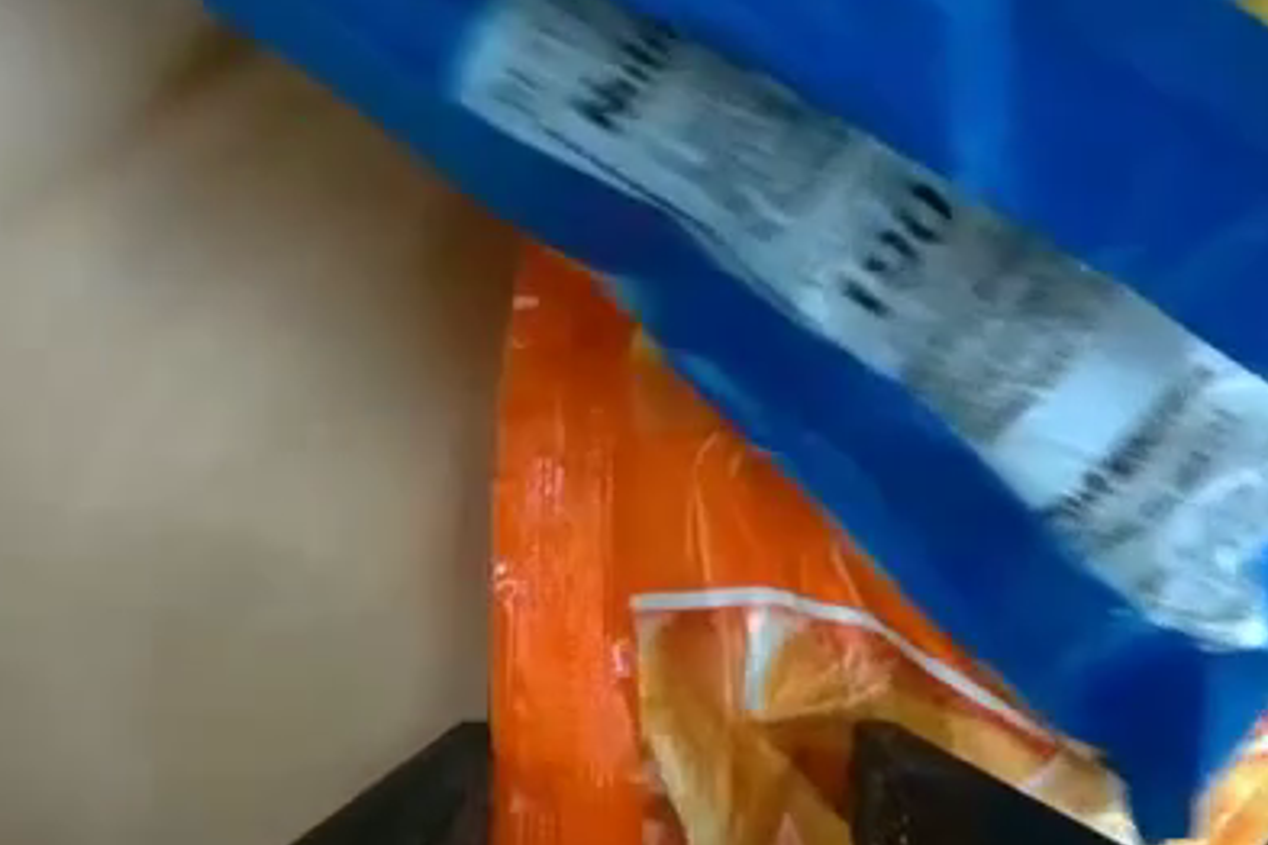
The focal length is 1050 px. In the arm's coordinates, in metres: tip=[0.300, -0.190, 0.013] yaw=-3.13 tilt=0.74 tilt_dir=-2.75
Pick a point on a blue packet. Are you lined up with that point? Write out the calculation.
Blue packet: pixel (988, 278)
Where the gripper would land, going straight down: (670, 760)
Offset right in the image ≈ 0.000 m
Offset up in the image ≈ 0.045 m
Image right, in the arm's axes = (cos(yaw), sin(yaw)) = (cos(-3.13), sin(-3.13)) = (-1.000, -0.012)
Image up, in the arm's axes = (-sin(yaw), cos(yaw)) = (0.012, -1.000)
Move = offset right × image right + offset up × image up = 0.000 × (-1.000, -0.012) + 0.045 × (0.012, -1.000) = (0.001, -0.045) m
Target = tip + move = (0.300, -0.190) + (0.001, -0.045) = (0.301, -0.235) m
Length of the move = √(0.001² + (-0.045)²) = 0.045 m
Lined up (within 0.02 m)? 0.045 ≥ 0.02, so no
